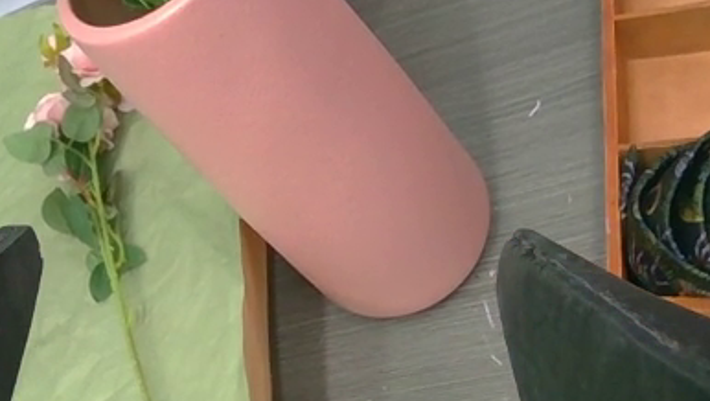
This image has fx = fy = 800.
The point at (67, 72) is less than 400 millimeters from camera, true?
No
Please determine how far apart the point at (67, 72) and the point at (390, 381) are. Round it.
36 centimeters
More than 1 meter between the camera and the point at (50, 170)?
No
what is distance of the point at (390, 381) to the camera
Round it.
47 centimeters
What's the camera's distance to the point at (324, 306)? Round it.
51 centimeters
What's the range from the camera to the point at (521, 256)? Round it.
14 centimeters
